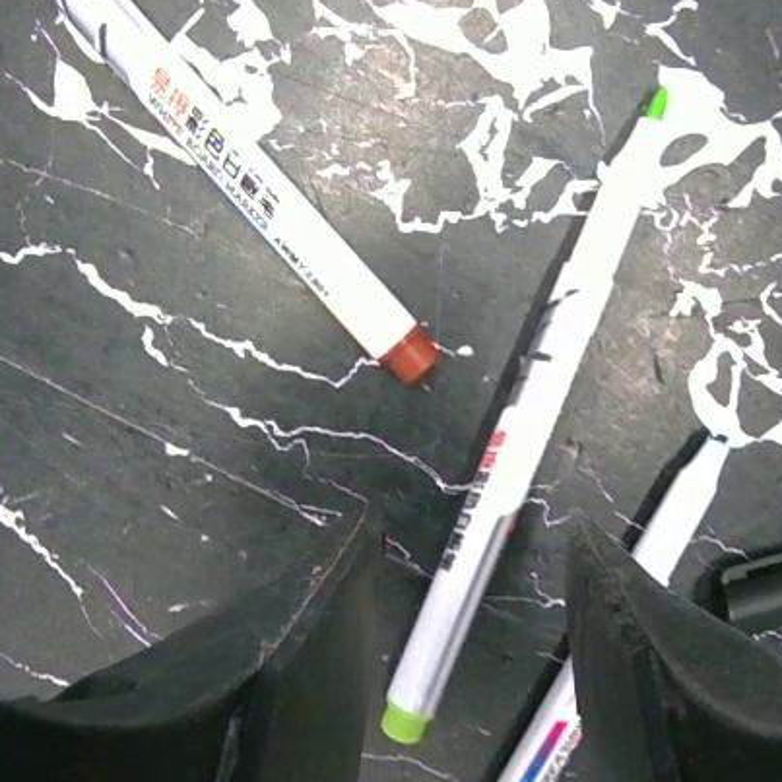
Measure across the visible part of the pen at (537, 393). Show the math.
Physical size ≈ 13.5 cm
Edge pixels: (395, 741), (663, 89)
Size in pixels = √((663 − 395)² + (741 − 89)²) = 705 px
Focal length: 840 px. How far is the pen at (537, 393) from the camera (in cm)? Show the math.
Distance = focal length × physical size / size in pixels = 840 × 13.5 / 705 = 16.1 cm
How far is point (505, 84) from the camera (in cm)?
15.3
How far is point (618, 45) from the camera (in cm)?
15.3
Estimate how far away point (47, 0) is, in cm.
14.3
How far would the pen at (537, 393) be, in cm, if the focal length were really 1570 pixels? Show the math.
Distance = focal length × physical size / size in pixels = 1570 × 13.5 / 705 = 30.1 cm
